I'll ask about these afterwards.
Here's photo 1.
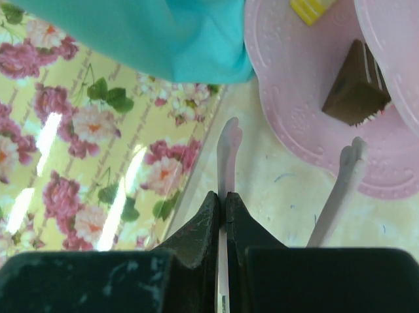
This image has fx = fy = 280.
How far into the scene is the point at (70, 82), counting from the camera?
23.2 centimetres
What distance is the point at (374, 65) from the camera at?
20.5 centimetres
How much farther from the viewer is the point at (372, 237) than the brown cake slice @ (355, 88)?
4.6 centimetres
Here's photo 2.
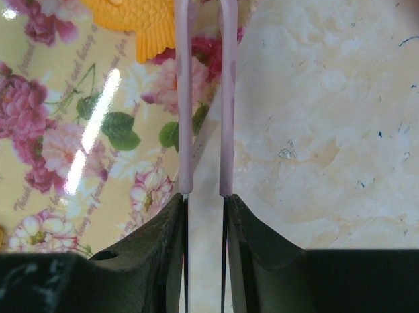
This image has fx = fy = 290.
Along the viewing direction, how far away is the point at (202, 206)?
17.8 centimetres
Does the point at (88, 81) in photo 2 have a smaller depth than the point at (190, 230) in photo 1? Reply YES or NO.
NO
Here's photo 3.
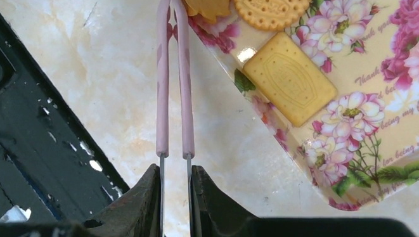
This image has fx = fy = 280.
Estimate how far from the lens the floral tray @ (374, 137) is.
19.3 centimetres
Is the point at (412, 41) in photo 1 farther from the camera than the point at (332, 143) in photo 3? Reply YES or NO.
NO
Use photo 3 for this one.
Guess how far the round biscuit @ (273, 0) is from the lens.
17.6 centimetres
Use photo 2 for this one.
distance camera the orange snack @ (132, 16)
14.0 centimetres
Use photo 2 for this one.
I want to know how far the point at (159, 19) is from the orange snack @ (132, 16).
1.4 centimetres
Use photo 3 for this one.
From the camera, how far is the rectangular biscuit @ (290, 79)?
18.4 centimetres
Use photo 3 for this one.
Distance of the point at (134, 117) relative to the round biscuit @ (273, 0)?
12.5 centimetres
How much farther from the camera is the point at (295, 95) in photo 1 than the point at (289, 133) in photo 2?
6.1 centimetres
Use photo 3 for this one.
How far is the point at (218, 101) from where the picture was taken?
20.2 centimetres
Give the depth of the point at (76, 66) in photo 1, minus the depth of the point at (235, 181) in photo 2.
5.6 centimetres
